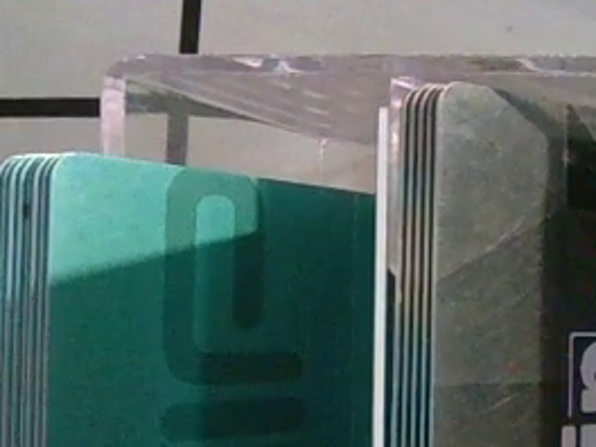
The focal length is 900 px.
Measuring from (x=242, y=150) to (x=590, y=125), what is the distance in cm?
8.0

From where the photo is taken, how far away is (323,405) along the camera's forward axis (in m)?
0.108

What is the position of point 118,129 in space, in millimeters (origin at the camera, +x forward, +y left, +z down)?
(171, 33, -17)

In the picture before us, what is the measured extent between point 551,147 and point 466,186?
11mm

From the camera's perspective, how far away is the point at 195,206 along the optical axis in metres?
0.100

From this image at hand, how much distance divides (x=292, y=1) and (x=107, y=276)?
9.1 centimetres

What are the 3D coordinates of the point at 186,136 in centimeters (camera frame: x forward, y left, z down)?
(17.1, 2.1, -1.6)

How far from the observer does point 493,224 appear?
0.098 meters

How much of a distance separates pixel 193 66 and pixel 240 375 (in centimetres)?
8.4

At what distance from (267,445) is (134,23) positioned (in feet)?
0.339

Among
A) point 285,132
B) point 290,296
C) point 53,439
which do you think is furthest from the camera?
point 285,132

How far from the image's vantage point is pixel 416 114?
0.324 feet

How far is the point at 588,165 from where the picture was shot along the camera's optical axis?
10.0 centimetres

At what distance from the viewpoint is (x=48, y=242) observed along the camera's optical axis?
0.292ft

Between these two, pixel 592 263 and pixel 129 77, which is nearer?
pixel 592 263

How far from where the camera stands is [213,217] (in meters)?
0.101

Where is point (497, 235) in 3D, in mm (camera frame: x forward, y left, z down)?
(98, -22, 1)

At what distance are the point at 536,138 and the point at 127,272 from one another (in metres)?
0.047

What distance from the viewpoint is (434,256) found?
3.79 inches

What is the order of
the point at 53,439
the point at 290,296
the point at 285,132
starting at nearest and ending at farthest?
the point at 53,439 < the point at 290,296 < the point at 285,132

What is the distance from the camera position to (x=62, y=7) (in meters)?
0.183

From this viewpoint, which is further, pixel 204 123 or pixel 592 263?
pixel 204 123
